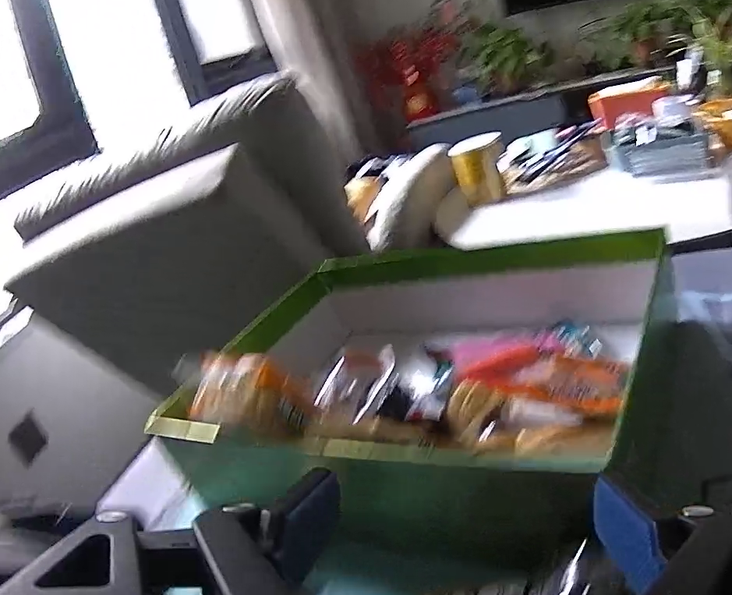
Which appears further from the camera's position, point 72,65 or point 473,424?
point 72,65

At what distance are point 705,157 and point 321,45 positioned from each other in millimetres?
1947

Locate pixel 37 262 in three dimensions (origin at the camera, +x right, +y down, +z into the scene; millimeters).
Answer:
(-516, -62, 798)

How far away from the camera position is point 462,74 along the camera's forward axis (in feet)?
8.071

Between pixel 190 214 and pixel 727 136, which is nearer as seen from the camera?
pixel 190 214

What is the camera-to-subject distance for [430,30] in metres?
2.410

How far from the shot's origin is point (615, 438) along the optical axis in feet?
0.588

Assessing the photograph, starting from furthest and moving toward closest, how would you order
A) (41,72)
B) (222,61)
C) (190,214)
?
(222,61) > (41,72) > (190,214)

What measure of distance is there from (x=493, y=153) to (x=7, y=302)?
121.0cm

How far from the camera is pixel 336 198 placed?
0.812 meters

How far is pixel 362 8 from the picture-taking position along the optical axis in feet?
8.391

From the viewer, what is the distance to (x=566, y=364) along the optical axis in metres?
0.277

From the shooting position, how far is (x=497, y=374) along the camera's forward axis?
1.147 feet

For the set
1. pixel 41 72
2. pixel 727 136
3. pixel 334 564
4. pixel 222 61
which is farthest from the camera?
pixel 222 61

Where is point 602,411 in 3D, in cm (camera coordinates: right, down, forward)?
(11.0, 5.3, 25.3)

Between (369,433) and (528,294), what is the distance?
7.07 inches

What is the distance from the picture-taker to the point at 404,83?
2.483 metres

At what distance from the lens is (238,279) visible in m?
0.767

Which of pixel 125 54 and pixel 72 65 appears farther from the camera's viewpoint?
pixel 125 54

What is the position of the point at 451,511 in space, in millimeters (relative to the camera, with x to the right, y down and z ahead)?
(33, 86, 219)

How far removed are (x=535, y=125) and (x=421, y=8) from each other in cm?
79.1

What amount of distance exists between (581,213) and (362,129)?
1861mm

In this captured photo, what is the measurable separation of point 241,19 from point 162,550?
2678 mm
